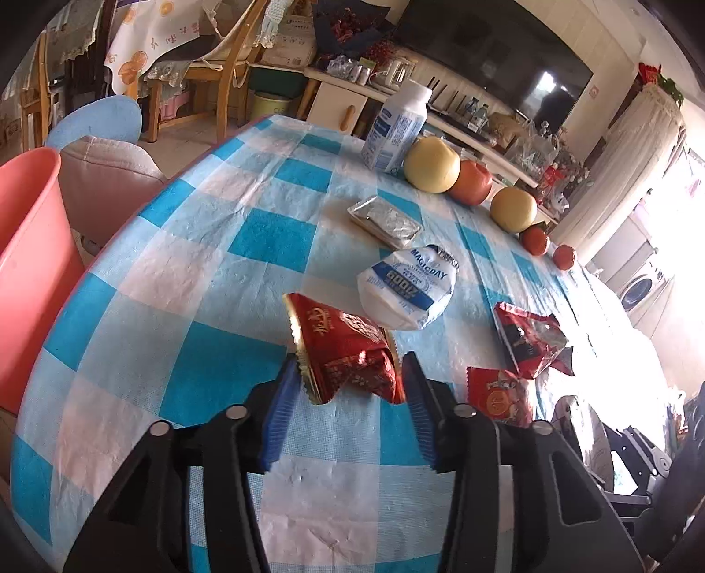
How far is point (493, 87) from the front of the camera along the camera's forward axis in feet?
3.61

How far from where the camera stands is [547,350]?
0.634 feet

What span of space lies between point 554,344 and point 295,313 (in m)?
0.23

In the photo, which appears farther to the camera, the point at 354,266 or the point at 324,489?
the point at 354,266

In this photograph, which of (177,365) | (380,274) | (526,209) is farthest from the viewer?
(526,209)

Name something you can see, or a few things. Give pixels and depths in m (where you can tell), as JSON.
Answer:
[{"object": "foil pack", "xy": [383, 220], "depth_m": 0.237}, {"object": "white milk pouch", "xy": [407, 288], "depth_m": 0.177}, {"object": "padded chair", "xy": [105, 176]}, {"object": "checked tablecloth", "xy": [211, 282], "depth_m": 0.148}, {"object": "pink bin", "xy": [31, 264]}, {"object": "crumpled red snack wrapper", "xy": [339, 335], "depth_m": 0.114}]

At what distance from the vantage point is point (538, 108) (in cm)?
111.4

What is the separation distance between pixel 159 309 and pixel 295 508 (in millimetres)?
124

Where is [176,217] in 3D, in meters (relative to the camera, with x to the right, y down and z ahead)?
(-0.132, -0.055, 0.164)

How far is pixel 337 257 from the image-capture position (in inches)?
7.93

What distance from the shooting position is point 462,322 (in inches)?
8.26

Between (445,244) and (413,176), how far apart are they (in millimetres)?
116

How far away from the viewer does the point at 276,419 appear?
0.07m

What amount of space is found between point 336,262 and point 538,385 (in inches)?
8.42

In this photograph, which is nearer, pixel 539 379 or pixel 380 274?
pixel 380 274

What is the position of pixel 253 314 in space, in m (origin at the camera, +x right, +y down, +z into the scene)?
(-0.057, 0.013, 0.146)

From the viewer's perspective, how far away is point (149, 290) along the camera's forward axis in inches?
4.94

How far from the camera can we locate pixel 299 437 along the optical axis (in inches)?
4.50
